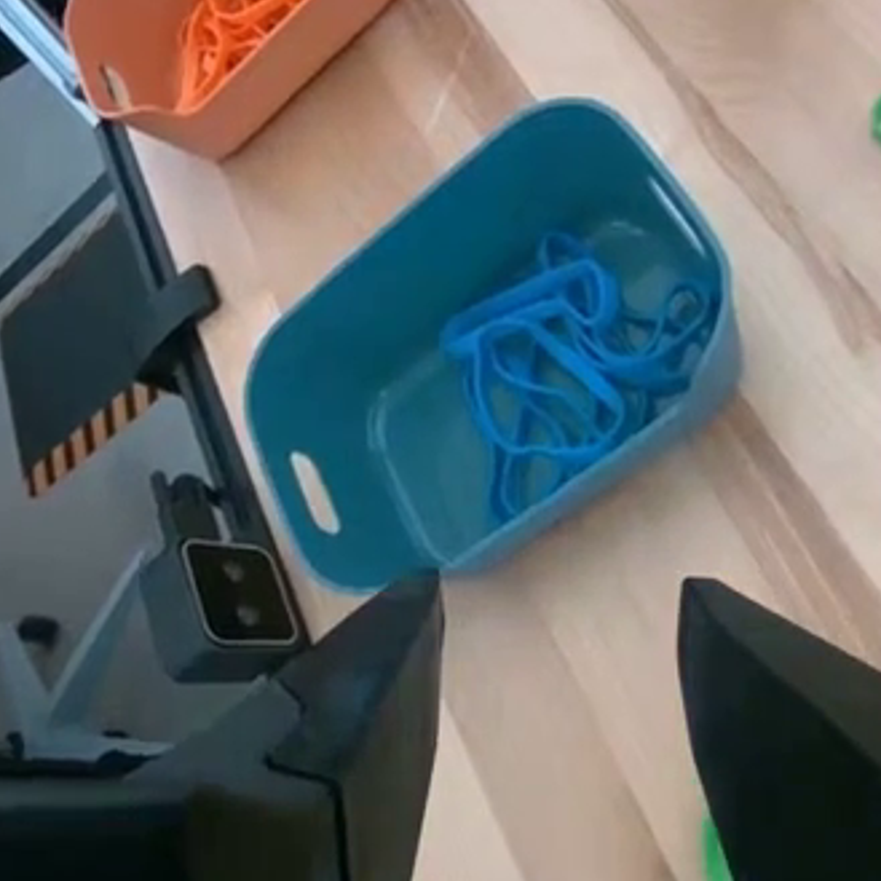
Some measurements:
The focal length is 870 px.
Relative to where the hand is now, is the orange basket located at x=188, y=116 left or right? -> left
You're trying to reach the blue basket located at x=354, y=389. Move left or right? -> left
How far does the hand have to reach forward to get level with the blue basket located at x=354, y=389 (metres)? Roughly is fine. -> 0.22 m
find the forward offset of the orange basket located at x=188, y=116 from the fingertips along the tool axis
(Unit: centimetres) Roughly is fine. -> 31 cm
